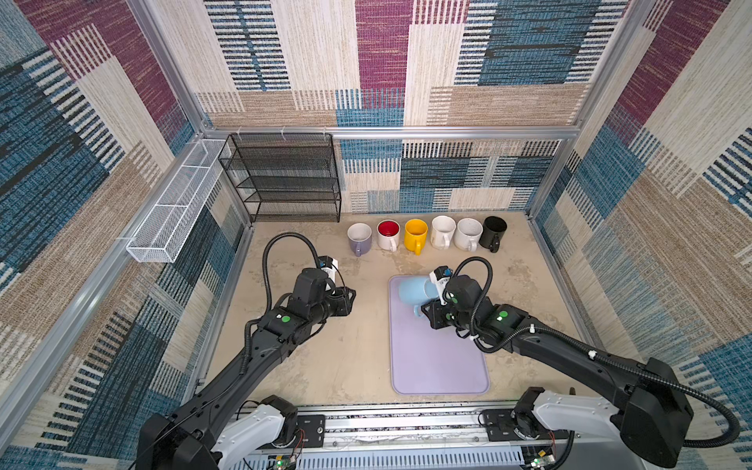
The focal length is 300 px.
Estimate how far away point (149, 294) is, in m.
0.737
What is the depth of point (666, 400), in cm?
44.8
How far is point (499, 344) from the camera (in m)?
0.555
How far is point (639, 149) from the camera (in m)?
0.750
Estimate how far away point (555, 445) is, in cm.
71.3
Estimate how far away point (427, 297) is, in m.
0.774
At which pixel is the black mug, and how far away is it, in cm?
(494, 226), 107.0 cm
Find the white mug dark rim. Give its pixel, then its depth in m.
(388, 230), 1.103 m
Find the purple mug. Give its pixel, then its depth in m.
(359, 234), 1.097 m
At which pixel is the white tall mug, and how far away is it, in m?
(443, 226), 1.078 m
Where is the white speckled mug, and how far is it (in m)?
(469, 230), 1.111 m
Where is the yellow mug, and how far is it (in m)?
(416, 229), 1.092 m
